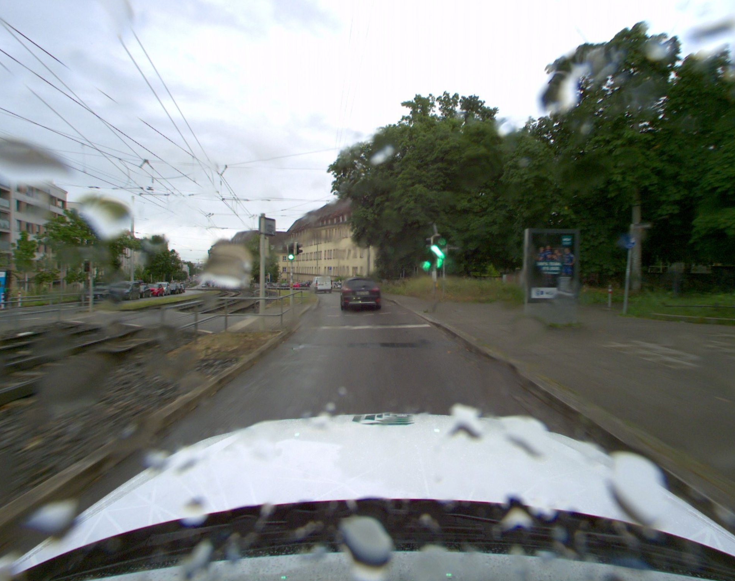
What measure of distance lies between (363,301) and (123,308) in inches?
497

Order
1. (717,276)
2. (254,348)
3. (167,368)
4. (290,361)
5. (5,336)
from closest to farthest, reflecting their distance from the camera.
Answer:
(167,368) < (290,361) < (254,348) < (5,336) < (717,276)

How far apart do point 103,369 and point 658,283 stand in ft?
106

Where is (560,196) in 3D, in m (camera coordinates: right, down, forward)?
(11.10, -5.34, 20.67)

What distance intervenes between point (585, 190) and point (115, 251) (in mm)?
38435

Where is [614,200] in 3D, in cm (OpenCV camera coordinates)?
(1478, -527, 2143)

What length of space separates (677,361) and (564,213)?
56.0 ft

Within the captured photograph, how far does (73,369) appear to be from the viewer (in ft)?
20.0

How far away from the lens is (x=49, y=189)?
66.2 metres

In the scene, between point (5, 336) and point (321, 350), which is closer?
point (321, 350)

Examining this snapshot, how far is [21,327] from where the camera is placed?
12.9 metres

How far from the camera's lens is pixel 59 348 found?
9143mm

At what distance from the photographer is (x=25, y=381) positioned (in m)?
6.20

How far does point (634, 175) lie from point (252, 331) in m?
20.2

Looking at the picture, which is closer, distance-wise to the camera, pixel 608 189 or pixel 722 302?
pixel 722 302

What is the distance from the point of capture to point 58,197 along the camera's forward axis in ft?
230

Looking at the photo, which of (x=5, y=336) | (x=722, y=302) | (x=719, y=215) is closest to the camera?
(x=722, y=302)

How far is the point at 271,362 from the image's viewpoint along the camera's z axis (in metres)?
6.61

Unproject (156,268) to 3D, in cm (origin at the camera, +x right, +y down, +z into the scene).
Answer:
(-3082, -328, 5520)

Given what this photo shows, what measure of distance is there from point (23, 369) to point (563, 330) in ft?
36.5

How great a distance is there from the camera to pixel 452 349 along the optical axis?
758 centimetres

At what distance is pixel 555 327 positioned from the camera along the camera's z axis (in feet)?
30.6

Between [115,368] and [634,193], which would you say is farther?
[634,193]
